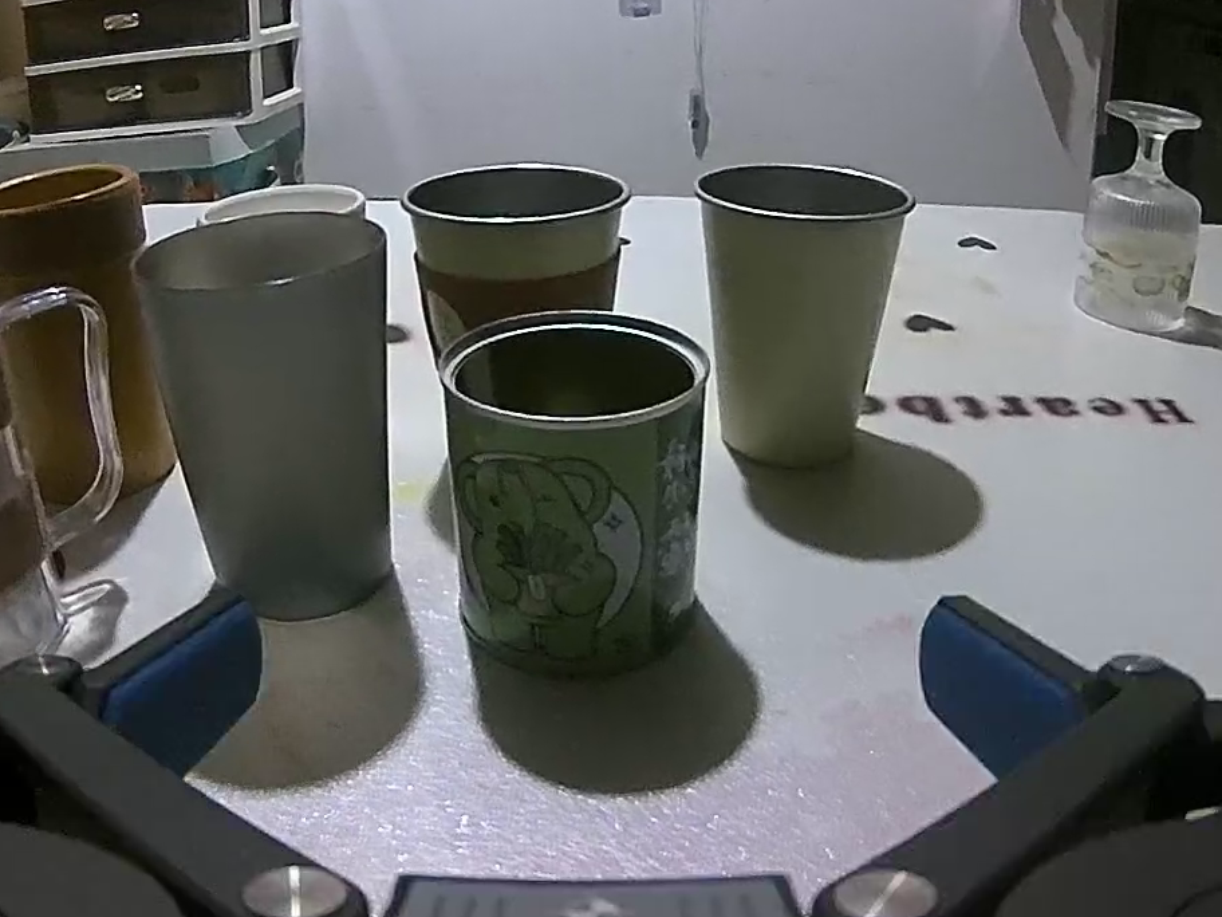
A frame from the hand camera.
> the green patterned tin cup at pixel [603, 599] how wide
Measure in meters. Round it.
0.06 m, roughly.
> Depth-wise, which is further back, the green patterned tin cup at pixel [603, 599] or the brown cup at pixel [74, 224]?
The brown cup, I'd say.
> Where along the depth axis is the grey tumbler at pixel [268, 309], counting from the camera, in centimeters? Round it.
It's roughly 24 cm from the lens.
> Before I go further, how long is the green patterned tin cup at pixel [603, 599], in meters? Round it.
I make the green patterned tin cup at pixel [603, 599] about 0.10 m.
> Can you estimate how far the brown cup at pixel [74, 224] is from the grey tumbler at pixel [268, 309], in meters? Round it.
Just about 0.12 m.
